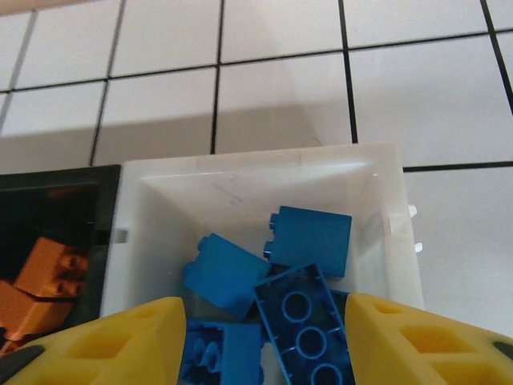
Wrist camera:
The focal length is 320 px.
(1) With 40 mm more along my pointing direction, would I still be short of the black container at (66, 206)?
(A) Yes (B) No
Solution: (A)
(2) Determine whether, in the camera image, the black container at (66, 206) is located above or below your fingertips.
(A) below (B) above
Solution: (B)
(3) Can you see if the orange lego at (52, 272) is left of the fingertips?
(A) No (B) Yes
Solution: (B)
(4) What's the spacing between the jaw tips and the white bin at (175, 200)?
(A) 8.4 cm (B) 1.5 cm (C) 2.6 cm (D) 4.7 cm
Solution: (A)
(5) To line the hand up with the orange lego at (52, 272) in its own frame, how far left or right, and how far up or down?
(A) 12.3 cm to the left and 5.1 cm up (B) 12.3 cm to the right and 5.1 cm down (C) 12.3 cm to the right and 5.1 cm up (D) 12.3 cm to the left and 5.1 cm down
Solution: (D)
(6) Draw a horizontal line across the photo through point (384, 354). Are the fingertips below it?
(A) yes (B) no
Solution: (B)
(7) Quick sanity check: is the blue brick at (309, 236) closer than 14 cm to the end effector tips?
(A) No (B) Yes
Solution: (B)
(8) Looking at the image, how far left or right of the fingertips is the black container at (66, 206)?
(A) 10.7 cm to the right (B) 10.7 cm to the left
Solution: (B)
